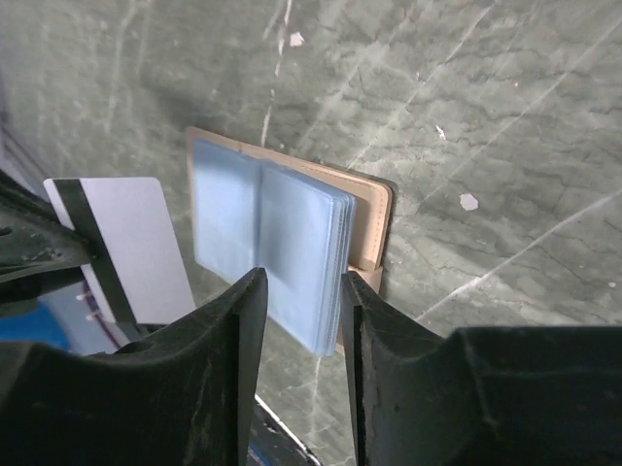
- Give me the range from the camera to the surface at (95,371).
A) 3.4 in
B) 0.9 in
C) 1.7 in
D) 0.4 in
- C
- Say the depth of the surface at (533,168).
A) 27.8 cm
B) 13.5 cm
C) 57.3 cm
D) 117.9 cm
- B
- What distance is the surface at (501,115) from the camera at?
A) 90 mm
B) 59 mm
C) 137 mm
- C
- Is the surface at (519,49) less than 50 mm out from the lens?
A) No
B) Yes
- A
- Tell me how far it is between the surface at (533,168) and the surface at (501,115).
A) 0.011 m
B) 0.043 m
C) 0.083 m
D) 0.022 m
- D
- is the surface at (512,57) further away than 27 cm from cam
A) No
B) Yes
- A
